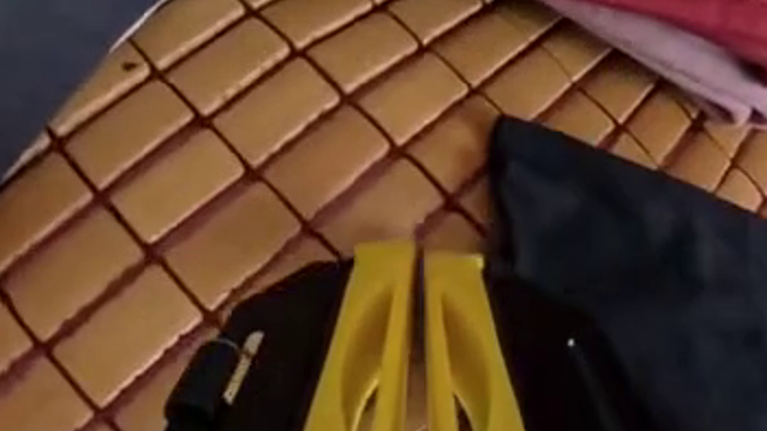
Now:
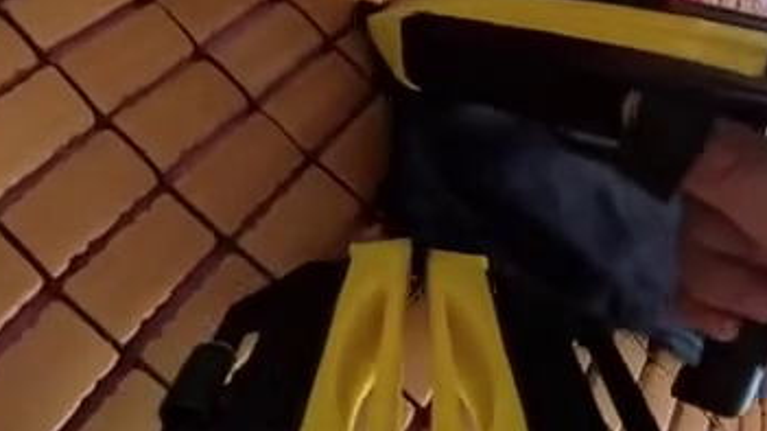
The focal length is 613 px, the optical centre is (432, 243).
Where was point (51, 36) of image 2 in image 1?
[158, 229]
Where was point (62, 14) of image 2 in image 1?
[168, 203]
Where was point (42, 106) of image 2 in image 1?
[151, 306]
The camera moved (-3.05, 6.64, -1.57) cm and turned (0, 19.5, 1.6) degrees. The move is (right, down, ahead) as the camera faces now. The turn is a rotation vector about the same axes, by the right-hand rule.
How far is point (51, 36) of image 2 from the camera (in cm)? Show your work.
In image 1: (158, 229)
Lens distortion: too large to triangulate
Depth by eye: about 17.2 cm
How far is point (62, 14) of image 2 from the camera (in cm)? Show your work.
In image 1: (168, 203)
Lens distortion: too large to triangulate
Depth by eye: about 17.6 cm
